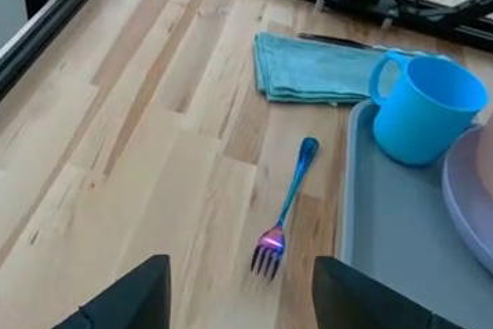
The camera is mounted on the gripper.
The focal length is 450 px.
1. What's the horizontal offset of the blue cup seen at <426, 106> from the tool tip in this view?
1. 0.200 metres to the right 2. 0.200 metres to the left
1.
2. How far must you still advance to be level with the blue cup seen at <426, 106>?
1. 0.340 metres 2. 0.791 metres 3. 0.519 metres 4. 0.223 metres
1.
